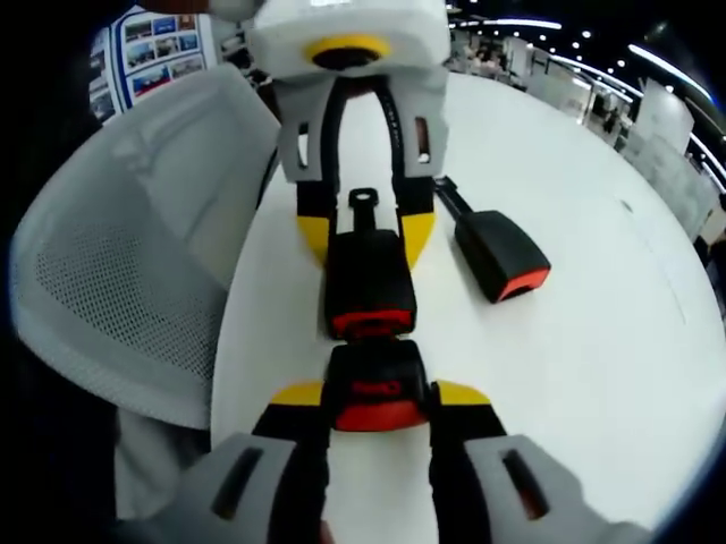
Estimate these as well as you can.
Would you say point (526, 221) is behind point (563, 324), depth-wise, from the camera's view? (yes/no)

yes

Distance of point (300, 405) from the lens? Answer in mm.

81 millimetres

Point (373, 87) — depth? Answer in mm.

111 millimetres

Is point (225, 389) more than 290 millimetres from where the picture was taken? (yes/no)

no

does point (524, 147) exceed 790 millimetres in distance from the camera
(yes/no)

no

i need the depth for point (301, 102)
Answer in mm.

99 millimetres

